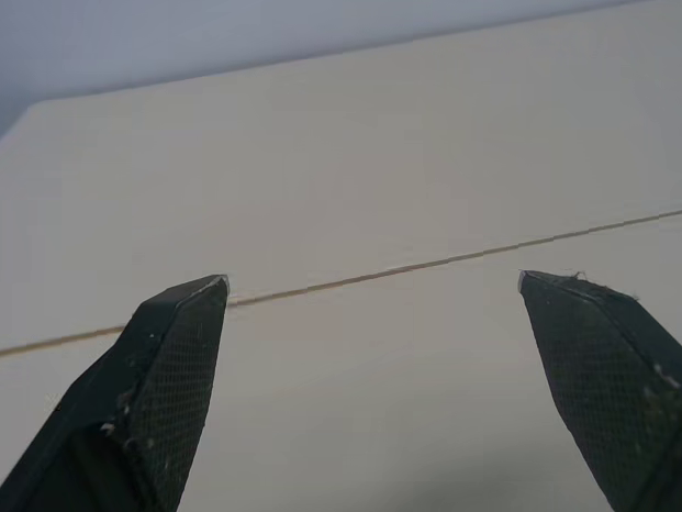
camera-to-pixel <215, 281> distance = 9 cm
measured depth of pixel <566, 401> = 8 cm
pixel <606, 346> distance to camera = 7 cm
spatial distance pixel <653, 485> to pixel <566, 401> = 2 cm
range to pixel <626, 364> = 6 cm
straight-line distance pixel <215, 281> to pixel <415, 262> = 17 cm
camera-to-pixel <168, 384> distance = 7 cm
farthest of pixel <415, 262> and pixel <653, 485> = pixel <415, 262>
